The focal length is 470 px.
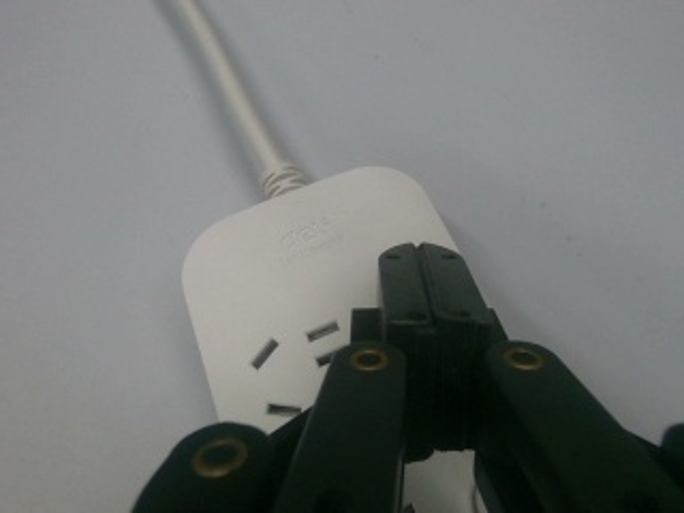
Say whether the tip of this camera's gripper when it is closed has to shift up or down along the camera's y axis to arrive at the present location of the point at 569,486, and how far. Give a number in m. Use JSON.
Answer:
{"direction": "down", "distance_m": 0.017}

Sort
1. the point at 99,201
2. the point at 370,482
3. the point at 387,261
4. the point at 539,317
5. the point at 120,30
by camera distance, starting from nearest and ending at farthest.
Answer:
the point at 370,482, the point at 387,261, the point at 539,317, the point at 99,201, the point at 120,30

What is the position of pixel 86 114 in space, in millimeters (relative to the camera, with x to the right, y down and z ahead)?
(-98, -55, 184)

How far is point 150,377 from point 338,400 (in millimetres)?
99

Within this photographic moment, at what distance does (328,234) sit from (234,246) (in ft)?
0.080

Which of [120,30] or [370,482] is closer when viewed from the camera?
[370,482]

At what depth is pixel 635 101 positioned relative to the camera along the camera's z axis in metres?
0.168

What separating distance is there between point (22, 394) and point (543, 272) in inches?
6.41

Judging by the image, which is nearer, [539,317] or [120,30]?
[539,317]

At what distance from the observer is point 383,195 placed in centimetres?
12.3

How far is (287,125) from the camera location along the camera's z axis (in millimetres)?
174

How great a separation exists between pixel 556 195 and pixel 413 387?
0.110 metres

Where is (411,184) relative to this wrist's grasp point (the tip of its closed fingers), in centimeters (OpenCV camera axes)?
(0.4, -2.6, 1.2)

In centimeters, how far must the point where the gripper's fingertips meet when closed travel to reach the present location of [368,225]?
1.8

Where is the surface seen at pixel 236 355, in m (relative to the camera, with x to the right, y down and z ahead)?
(-0.024, 0.023, 0.109)

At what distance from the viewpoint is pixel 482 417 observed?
2.76 inches

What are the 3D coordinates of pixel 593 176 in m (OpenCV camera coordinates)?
(0.088, -0.028, 0.157)

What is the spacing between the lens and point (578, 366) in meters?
0.132

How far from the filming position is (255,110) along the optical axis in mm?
170

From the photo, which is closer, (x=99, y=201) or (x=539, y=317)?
(x=539, y=317)

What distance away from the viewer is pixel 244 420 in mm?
103

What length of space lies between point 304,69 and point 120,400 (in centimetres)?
13.5

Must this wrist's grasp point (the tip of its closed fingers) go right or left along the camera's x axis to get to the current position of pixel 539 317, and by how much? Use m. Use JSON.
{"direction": "right", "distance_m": 0.046}

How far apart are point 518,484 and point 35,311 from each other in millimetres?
153

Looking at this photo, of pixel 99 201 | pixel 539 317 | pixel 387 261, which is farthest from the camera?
pixel 99 201

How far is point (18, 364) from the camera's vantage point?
0.146 m

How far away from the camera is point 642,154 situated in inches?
6.26
